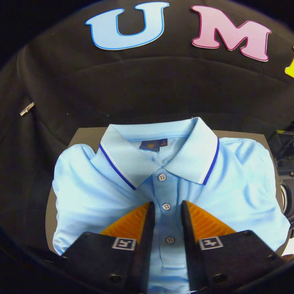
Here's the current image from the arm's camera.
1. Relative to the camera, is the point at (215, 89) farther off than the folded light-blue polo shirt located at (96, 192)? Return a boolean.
True
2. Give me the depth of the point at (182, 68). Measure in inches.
The camera is 18.2 inches from the point at (182, 68).
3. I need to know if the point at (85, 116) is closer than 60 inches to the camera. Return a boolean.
True
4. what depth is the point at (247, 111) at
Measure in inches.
Roughly 23.2 inches from the viewpoint.
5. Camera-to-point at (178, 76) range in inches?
Maybe 19.8 inches.
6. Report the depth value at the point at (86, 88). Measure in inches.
Looks like 22.6 inches.
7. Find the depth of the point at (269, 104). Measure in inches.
Close to 19.4 inches.
